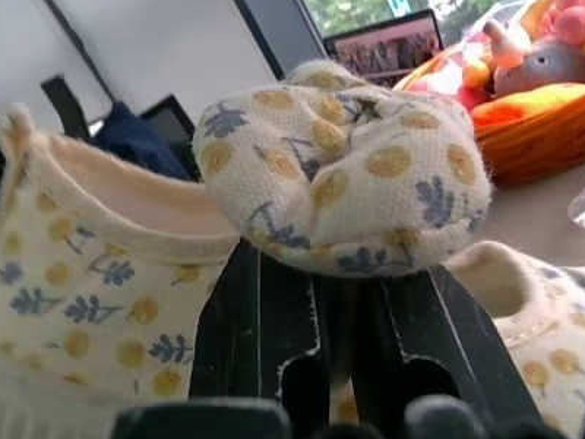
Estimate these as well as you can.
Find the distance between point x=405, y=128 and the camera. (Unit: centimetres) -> 7.3 cm
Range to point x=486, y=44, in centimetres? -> 51.8 cm
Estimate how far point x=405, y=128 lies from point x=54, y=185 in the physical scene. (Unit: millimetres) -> 89 mm
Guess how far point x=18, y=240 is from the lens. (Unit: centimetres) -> 12.9 cm
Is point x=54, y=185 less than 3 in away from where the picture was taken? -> no
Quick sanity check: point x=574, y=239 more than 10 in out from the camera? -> yes
